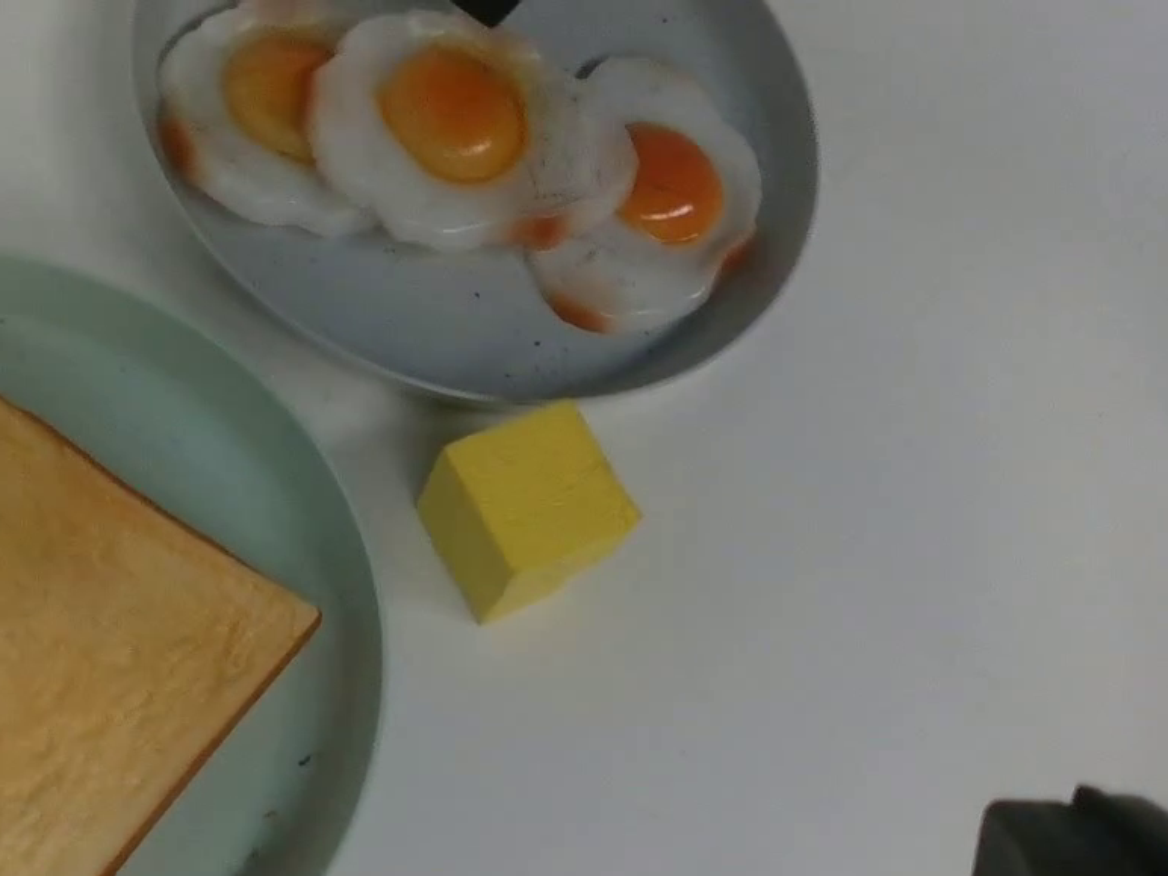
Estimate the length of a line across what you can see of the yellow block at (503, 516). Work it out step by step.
True size ≈ 4.8 cm
Endpoints: (437, 554), (607, 458)
Size in the image = √((607 - 437)² + (554 - 458)²) = 195 px
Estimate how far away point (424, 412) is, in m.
0.345
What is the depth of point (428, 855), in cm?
30.6
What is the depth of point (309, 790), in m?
0.299
